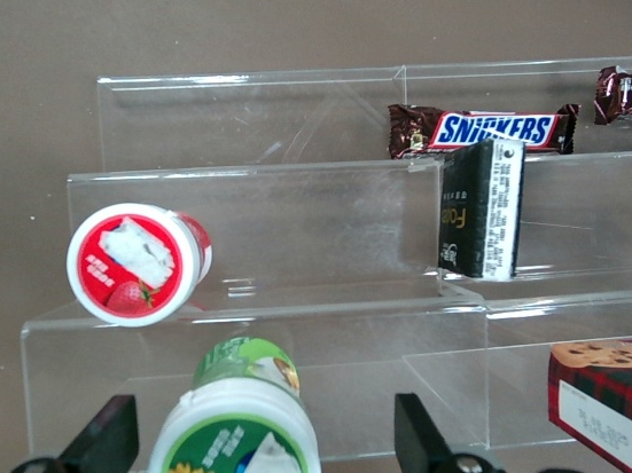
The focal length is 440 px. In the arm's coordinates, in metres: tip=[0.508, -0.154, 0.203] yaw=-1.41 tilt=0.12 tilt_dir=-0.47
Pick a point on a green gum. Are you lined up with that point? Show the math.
Green gum: at (235, 460)
Spot straight below the gripper: (267, 400)
Error right in the picture ≈ -0.010 m
Error up in the picture ≈ -0.010 m
Picture right, in the arm's axes = (cos(yaw), sin(yaw)) = (cos(-1.41), sin(-1.41)) = (0.160, -0.987)
Picture up, in the arm's axes = (-sin(yaw), cos(yaw)) = (0.987, 0.160)
Move = error right * picture right + error up * picture up = -0.010 * (0.160, -0.987) + (-0.010) * (0.987, 0.160) = (-0.011, 0.008) m
New position = tip + move = (0.508, -0.154) + (-0.011, 0.008) = (0.497, -0.146) m
Distance to move = sqrt((-0.011)^2 + 0.008^2) = 0.014 m
Lined up (within 0.02 m)? 0.014 < 0.02, so yes
